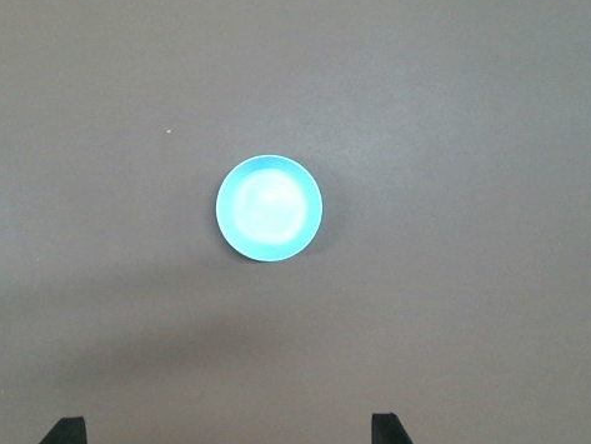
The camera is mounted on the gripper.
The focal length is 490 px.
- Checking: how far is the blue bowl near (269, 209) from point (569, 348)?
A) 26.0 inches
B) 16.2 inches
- B)
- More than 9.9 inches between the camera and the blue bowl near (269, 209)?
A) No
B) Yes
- B)
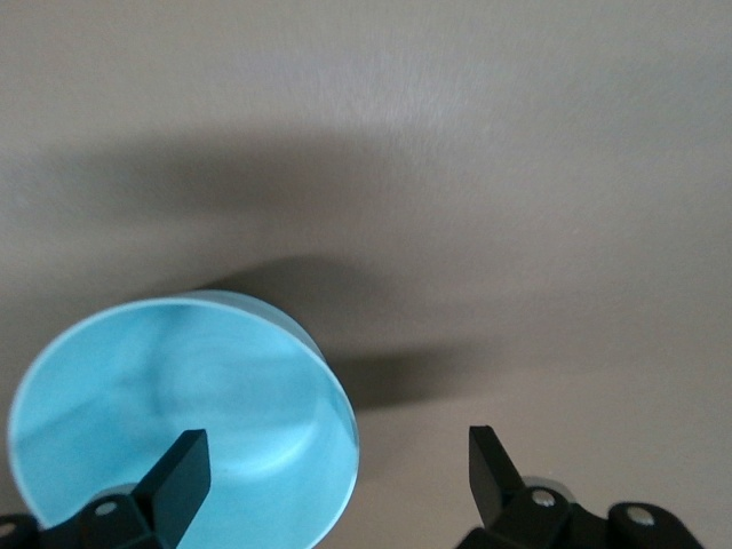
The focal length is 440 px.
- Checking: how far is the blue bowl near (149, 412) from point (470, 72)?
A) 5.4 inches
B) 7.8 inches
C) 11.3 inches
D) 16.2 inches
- B)
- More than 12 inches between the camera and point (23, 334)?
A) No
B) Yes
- A)
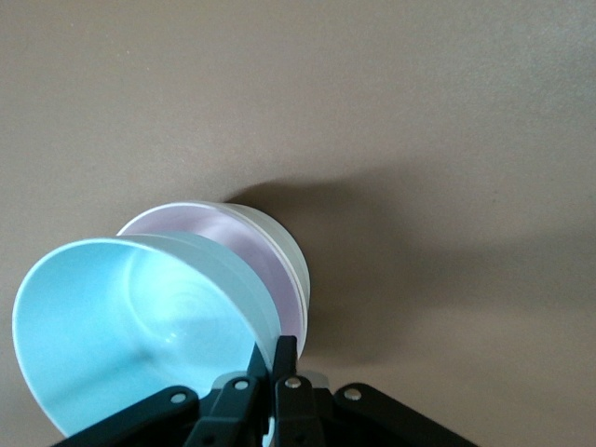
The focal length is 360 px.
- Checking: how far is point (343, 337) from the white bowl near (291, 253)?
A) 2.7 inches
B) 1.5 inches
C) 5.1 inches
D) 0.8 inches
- A)
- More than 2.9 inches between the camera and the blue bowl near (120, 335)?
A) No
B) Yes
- B)
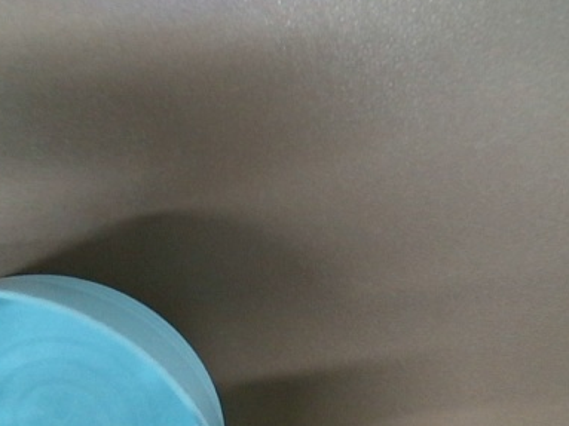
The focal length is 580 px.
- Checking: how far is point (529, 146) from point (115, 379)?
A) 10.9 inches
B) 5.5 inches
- B)
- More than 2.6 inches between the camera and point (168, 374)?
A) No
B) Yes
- B)
